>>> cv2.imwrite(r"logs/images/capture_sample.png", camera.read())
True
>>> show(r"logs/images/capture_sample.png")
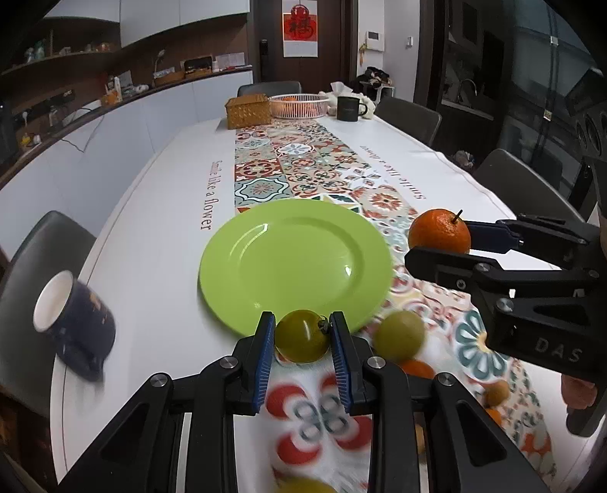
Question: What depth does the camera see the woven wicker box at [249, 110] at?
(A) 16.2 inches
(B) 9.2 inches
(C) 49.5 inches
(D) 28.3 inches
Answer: D

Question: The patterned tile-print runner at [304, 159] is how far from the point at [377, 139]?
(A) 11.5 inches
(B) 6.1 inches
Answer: A

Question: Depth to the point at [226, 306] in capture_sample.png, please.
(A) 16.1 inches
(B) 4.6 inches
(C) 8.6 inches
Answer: C

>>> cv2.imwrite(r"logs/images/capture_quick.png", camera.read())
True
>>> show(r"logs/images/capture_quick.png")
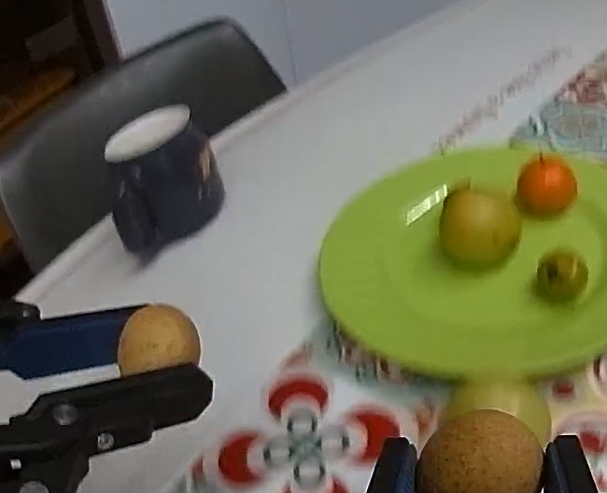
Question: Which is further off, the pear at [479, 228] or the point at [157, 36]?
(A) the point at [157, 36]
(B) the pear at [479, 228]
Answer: A

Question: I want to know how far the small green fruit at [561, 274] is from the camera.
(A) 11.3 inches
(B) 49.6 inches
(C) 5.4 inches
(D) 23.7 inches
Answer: A

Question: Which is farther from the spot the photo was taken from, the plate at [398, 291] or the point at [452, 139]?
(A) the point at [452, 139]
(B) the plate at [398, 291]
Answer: A

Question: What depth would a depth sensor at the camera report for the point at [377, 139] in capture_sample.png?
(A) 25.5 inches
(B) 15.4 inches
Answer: A

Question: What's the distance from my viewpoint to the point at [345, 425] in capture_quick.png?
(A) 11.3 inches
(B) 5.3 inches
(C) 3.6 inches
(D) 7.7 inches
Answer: A

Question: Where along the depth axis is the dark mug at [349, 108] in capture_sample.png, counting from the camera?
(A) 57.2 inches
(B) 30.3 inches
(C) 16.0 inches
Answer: B

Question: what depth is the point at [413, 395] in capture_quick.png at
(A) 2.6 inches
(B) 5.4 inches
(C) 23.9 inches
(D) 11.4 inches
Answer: D

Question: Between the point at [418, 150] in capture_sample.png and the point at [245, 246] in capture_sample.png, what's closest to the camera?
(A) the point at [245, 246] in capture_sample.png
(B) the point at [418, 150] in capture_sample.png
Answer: A

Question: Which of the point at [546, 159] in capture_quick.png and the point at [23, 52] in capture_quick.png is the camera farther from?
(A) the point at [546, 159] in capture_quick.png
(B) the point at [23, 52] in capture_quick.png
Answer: B

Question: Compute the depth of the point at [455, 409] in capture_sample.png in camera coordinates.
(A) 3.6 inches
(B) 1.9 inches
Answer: B

